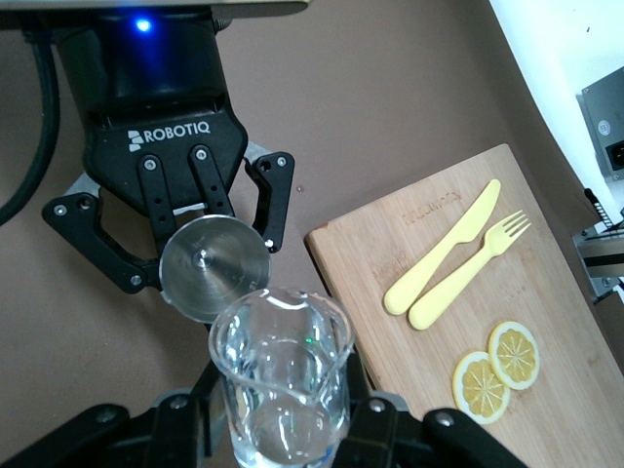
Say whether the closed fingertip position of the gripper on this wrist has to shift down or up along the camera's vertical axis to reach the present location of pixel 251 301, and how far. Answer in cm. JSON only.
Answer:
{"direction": "up", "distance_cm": 3.2}

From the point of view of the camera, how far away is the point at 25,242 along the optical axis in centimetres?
25.4

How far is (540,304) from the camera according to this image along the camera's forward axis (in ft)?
1.183

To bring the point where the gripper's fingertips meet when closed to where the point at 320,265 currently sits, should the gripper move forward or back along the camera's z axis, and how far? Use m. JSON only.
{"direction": "forward", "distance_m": 0.142}

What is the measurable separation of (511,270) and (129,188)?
0.333 metres

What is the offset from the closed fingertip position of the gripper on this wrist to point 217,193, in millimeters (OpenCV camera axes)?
(-35, -80, 17)

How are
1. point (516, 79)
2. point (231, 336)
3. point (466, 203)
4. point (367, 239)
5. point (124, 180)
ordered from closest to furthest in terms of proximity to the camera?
point (231, 336) → point (124, 180) → point (367, 239) → point (466, 203) → point (516, 79)

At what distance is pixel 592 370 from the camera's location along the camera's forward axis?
0.366 metres

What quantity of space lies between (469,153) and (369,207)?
146 millimetres

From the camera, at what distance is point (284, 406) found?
13.2cm

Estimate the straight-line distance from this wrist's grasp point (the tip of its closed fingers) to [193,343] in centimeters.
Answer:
13.7

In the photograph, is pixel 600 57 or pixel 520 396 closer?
pixel 520 396

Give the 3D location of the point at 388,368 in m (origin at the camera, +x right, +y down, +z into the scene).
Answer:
(0.059, 0.105, 0.300)

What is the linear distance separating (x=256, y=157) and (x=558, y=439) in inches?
14.35

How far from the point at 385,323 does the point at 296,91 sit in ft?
0.712

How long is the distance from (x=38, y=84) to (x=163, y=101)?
186 mm

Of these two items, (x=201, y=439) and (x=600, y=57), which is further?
(x=600, y=57)

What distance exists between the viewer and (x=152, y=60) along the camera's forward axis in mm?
152

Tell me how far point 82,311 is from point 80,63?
0.569 ft

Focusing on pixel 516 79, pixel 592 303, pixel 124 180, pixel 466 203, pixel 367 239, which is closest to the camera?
pixel 124 180

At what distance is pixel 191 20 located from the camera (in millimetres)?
159

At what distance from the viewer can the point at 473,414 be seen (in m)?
0.311

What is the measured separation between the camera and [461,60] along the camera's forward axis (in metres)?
0.411

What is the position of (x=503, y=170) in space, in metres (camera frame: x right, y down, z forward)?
(0.190, -0.066, 0.378)

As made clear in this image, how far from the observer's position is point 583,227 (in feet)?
1.330

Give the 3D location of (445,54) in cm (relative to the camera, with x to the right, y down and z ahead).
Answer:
(14.1, -19.6, 40.5)
